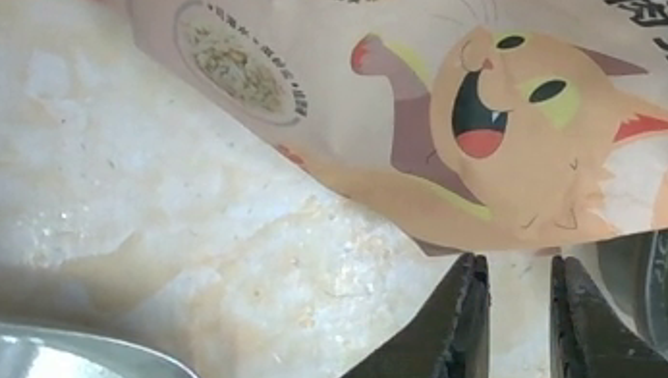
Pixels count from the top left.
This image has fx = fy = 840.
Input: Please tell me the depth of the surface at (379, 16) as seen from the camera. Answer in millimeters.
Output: Around 241 mm
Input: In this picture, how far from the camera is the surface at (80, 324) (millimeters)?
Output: Around 344 mm
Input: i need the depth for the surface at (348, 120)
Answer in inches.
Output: Around 10.8 in
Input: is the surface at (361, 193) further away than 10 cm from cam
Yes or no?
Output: Yes
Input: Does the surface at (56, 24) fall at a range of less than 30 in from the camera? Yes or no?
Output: Yes
